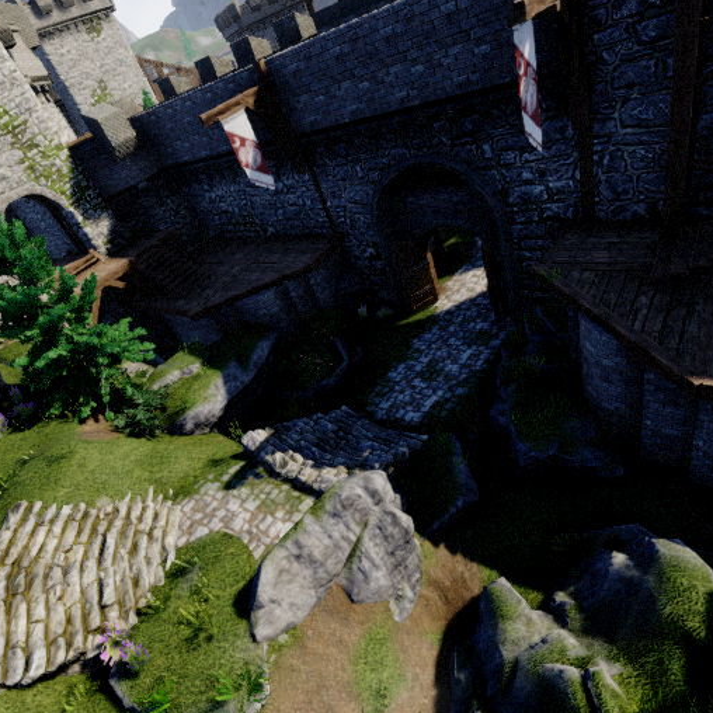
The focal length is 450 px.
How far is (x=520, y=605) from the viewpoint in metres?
8.78

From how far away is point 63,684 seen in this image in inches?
324

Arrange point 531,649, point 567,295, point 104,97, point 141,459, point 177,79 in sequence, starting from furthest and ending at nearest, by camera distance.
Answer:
point 104,97
point 177,79
point 141,459
point 567,295
point 531,649

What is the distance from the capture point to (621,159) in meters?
12.3

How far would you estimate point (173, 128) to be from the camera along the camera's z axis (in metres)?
19.8

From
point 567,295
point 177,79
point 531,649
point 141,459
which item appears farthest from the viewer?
point 177,79

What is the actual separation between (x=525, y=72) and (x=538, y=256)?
7037 millimetres

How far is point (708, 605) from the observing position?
6.77m

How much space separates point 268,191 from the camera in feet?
65.7

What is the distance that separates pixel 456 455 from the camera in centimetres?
1263

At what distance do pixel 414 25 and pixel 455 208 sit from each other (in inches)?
247

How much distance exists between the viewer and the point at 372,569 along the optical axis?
9492 millimetres

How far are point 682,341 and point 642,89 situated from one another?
6274 mm

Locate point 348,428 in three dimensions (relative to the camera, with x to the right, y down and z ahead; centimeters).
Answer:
(-30, 222, 1403)

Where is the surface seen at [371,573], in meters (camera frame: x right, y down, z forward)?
(0.26, 4.45, 9.45)

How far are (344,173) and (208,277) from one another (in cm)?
783

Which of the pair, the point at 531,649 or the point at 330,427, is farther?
the point at 330,427

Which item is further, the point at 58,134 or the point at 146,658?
the point at 58,134

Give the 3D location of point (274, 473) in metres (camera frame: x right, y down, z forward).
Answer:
(-2.23, 3.10, 11.90)

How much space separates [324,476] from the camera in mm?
11024

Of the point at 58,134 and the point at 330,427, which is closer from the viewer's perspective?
the point at 330,427

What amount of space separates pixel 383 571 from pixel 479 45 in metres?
13.0

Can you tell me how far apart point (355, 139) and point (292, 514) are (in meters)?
12.8
